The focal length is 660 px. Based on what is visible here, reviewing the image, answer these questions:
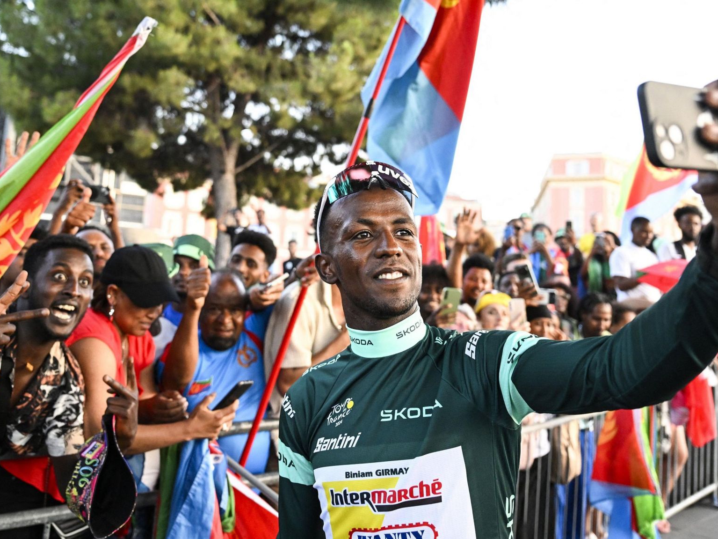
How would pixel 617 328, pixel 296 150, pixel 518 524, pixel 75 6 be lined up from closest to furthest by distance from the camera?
pixel 518 524 < pixel 617 328 < pixel 75 6 < pixel 296 150

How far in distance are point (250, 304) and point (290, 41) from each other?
12.6 m

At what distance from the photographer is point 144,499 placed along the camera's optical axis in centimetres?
307

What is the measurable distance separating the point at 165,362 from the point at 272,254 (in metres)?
1.95

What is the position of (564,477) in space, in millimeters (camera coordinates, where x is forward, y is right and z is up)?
(4825, 1460, -1483)

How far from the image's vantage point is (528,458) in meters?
4.46

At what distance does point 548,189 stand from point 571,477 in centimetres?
6934

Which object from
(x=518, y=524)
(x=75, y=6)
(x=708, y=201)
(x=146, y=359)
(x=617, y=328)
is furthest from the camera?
(x=75, y=6)

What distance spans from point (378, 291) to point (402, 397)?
32cm

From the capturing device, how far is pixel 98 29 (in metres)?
13.6

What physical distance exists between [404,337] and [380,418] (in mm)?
270

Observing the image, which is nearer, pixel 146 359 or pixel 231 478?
pixel 231 478

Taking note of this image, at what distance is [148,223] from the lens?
42122 mm

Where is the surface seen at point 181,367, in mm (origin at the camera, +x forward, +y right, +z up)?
(3622, -986, -542)

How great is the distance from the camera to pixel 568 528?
199 inches

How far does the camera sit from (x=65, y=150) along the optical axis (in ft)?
11.3

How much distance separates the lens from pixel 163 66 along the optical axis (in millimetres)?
14395

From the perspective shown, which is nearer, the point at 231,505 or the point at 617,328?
the point at 231,505

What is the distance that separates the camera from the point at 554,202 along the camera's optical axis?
233 feet

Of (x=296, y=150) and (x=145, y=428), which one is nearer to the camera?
(x=145, y=428)

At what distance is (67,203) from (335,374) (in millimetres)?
3265

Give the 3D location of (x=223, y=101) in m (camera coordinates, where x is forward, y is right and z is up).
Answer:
(15.95, -3.30, 4.07)

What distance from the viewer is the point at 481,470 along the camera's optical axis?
170cm
